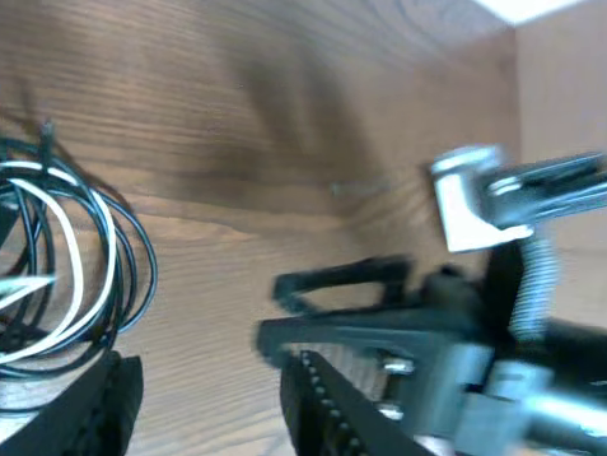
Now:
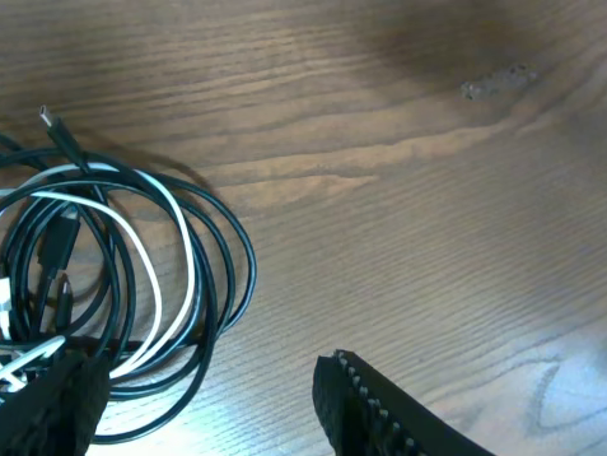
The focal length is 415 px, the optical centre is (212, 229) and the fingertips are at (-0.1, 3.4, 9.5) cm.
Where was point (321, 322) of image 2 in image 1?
[189, 343]
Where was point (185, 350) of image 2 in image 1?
[77, 346]
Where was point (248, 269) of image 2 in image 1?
[149, 286]
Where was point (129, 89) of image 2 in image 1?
[85, 111]
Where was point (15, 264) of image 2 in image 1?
out of view
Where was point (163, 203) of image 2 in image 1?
[100, 217]
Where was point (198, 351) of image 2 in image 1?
[90, 348]
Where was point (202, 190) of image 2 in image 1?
[126, 213]
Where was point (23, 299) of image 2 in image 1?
out of view
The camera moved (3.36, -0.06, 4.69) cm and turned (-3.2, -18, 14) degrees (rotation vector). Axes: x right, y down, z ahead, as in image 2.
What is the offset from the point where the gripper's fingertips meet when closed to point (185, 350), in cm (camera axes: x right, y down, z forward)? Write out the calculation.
Same point in image 1: (77, 346)
Lens distortion: small
Without the rotation = (77, 346) rotated by (3.2, 18, -14) degrees = (239, 329)
Shift in x = 239 - 185 = 54 px
Pixels from centre = 239 - 212 = 27 px
Depth = (focal length × move right - pixels from centre × move ahead) / shift = (415 × 3.36 - 27 × 4.69) / 54 = (1394.4 - 126.63) / 54 = 1267.77 / 54 = 23.5 cm
Right of the camera = (x - centre x) × depth / focal length = (185 - 212) × 23.5 / 415 = -1.5 cm
Down from the camera = (y - centre y) × depth / focal length = (350 - 229) × 23.5 / 415 = 6.9 cm
From the fingertips = (right, down, depth) - fingertips = (-1.5, 6.9, 23.5) - (-0.1, 3.4, 9.5) = (-1.4, 3.5, 14.0) cm
Between the fingers? no
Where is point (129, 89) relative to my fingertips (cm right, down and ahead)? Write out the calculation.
Same point in image 1: (85, 111)
Lens distortion: small
Without the rotation = (85, 111) rotated by (3.2, 18, -14) degrees = (191, 110)
Shift in x = 191 - 129 = 62 px
Pixels from centre = 191 - 212 = -21 px
Depth = (focal length × move right - pixels from centre × move ahead) / shift = (415 × 3.36 - (-21) × 4.69) / 62 = (1394.4 - (-98.49)) / 62 = 1492.89 / 62 = 24.1 cm
Right of the camera = (x - centre x) × depth / focal length = (129 - 212) × 24.1 / 415 = -4.8 cm
Down from the camera = (y - centre y) × depth / focal length = (89 - 229) × 24.1 / 415 = -8.1 cm
From the fingertips = (right, down, depth) - fingertips = (-4.8, -8.1, 24.1) - (-0.1, 3.4, 9.5) = (-4.7, -11.5, 14.6) cm
Between the fingers? no
